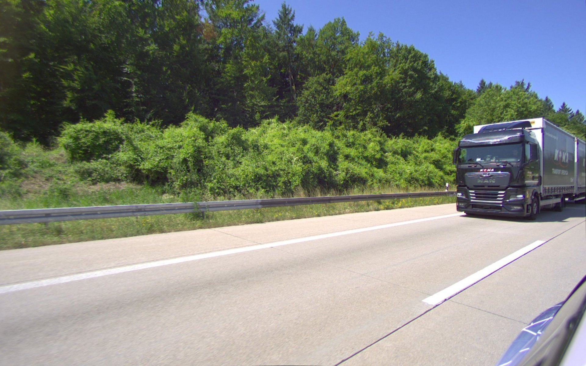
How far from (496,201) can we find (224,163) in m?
12.3

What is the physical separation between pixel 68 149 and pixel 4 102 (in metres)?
13.5

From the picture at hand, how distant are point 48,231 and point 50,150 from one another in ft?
37.0

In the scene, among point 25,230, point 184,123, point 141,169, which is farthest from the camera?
point 184,123

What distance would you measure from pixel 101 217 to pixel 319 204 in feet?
27.9

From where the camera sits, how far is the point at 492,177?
38.9ft

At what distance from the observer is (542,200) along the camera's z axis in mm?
12230

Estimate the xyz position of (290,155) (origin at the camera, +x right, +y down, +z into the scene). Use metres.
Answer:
(0.09, -1.34, 17.13)

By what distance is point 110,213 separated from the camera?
799 cm

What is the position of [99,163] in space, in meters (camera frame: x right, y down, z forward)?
(-8.93, -0.71, 14.23)

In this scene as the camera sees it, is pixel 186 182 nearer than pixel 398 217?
No

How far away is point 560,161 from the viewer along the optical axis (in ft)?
46.6

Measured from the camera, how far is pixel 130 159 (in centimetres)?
1323

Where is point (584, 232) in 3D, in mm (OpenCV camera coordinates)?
(8540, 1462, 8748)

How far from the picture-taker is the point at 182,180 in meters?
12.9

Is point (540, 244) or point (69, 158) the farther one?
point (69, 158)

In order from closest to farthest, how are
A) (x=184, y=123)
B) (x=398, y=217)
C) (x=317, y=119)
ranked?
(x=398, y=217) → (x=184, y=123) → (x=317, y=119)

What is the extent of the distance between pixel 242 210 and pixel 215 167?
13.2 feet

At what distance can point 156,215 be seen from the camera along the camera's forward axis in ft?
31.2

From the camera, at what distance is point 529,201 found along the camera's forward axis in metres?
11.3

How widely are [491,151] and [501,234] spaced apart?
20.0 ft

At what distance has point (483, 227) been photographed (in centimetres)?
936

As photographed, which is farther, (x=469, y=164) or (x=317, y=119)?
(x=317, y=119)
